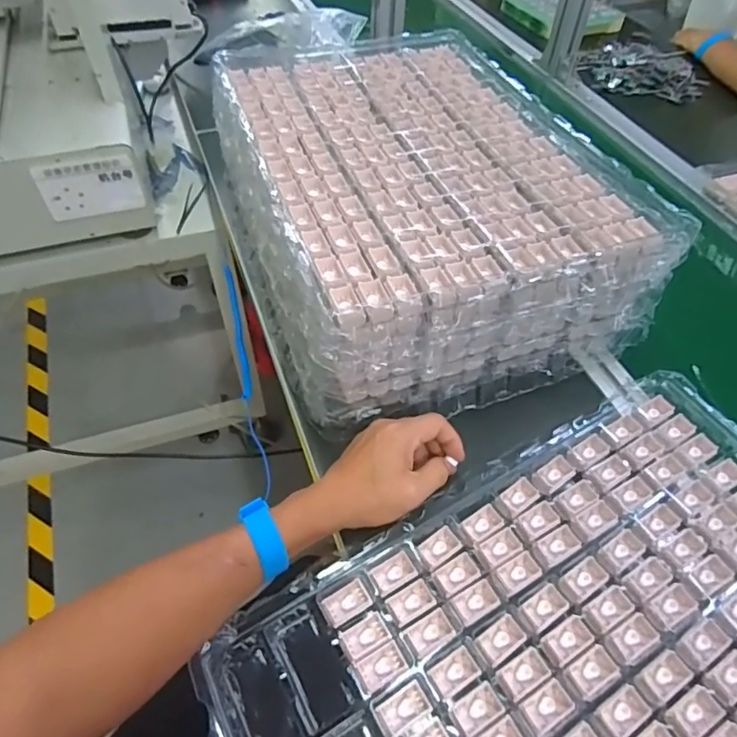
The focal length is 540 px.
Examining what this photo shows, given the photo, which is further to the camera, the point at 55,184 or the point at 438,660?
the point at 55,184

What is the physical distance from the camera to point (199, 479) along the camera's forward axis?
134.2cm

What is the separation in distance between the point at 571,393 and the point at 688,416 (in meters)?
0.107

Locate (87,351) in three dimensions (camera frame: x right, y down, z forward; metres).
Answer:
(-0.762, -0.045, 1.450)

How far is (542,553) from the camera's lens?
0.436 metres

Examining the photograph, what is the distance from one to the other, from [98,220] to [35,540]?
2.618 ft

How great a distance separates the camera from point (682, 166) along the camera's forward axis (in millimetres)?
796

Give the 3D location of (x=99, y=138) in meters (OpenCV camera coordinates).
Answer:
(-0.352, -0.300, 0.700)

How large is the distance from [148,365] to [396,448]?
1184 millimetres

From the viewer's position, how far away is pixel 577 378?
55.9cm

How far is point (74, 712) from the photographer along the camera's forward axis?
290 mm

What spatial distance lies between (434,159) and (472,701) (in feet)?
1.639

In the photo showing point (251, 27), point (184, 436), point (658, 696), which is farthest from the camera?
point (184, 436)

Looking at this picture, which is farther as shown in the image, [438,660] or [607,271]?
[607,271]

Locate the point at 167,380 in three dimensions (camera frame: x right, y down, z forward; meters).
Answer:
(-0.538, 0.033, 1.431)

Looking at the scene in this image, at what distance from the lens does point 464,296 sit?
438 millimetres

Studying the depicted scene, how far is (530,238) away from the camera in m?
0.482

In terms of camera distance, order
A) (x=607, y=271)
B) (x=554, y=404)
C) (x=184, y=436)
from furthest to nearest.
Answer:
(x=184, y=436) > (x=554, y=404) > (x=607, y=271)

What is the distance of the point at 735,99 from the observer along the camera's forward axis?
93.9 cm

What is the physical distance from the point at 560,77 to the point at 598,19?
0.292 meters

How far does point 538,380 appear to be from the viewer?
531 millimetres

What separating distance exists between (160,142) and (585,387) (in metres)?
0.861

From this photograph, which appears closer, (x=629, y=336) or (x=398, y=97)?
(x=629, y=336)
